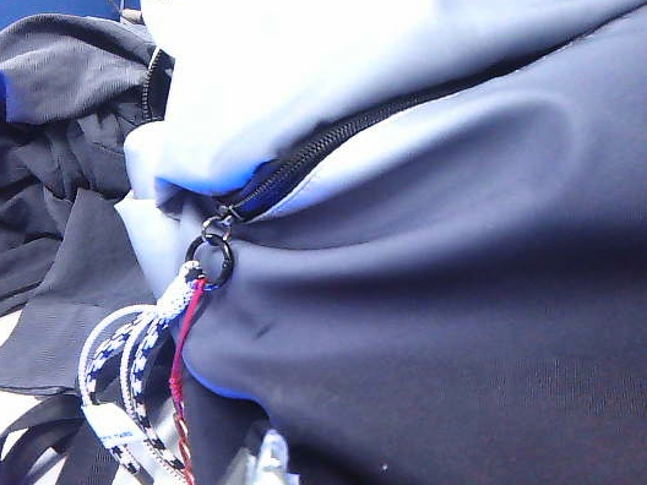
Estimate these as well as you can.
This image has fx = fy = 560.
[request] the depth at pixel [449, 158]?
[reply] Pixel [449, 158] has a depth from the camera of 18.8 centimetres.
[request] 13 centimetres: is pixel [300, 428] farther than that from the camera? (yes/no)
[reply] yes
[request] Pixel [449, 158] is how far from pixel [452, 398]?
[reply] Measured in 3D, the distance from pixel [452, 398] to pixel [449, 158] is 7.8 centimetres.
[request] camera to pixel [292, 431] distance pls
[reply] From the lens, pixel [292, 431] is about 18.8 centimetres away.
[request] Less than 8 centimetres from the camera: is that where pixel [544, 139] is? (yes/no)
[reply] no
